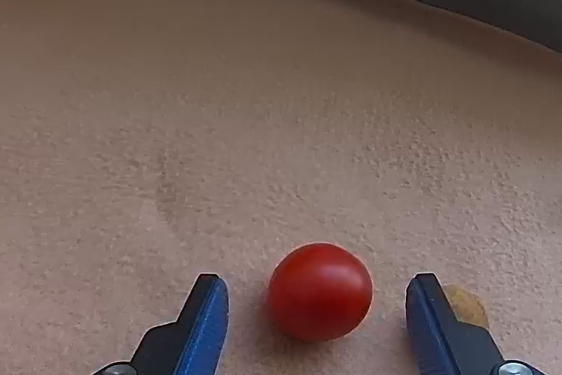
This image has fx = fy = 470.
- Would you mind estimating how wide the red tomato at pixel (x=318, y=292) is?
- Roughly 3.4 centimetres.
- Can you estimate how far the red tomato at pixel (x=318, y=292) is from the yellow-brown fruit at pixel (x=468, y=306)?
- Straight line: 5.6 centimetres.
- Of the red tomato at pixel (x=318, y=292) and the peach blanket at pixel (x=97, y=154), which lies nearer to the camera?
- the red tomato
